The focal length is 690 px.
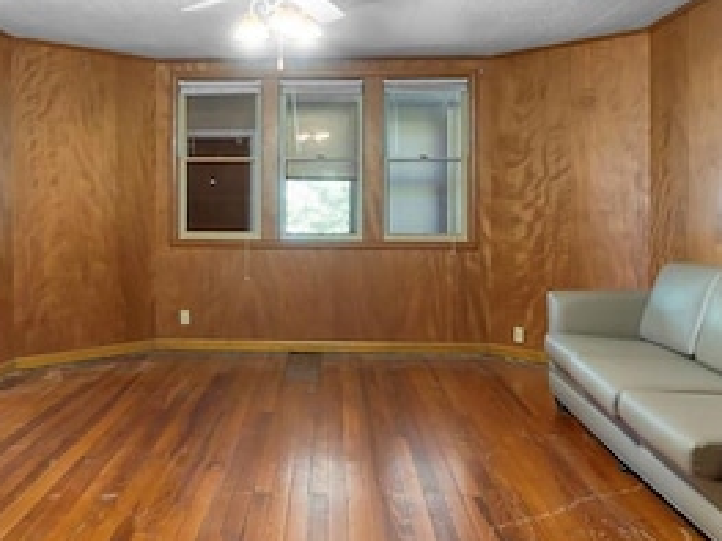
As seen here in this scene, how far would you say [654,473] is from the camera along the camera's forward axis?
3.01m

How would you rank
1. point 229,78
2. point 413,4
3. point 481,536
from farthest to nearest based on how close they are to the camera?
1. point 229,78
2. point 413,4
3. point 481,536

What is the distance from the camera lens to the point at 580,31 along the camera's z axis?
473cm

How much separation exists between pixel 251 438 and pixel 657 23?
3634 millimetres

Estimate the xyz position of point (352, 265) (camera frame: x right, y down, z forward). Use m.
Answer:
(-0.09, -0.08, 5.63)

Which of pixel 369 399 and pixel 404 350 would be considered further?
pixel 404 350

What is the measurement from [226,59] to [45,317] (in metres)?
2.40

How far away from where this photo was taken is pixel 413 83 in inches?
217

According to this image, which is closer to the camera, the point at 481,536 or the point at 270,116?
the point at 481,536

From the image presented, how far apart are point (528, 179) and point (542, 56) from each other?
37.5 inches

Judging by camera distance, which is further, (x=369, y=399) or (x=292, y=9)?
(x=369, y=399)

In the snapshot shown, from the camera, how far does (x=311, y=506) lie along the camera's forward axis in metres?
2.93

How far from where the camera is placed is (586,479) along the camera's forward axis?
3.29m

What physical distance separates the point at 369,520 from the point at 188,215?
348cm

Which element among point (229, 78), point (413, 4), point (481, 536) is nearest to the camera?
point (481, 536)

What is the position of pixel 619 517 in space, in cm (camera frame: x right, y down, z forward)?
(98, 93, 293)

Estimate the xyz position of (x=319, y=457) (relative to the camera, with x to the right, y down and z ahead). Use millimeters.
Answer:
(-218, 869, 3458)

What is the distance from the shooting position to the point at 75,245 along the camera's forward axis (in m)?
5.05

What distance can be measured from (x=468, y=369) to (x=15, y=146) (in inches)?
143

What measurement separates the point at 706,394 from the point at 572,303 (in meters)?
1.25

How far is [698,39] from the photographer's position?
160 inches

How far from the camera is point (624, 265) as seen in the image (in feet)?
16.3

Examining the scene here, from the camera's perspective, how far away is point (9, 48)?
4.56 metres
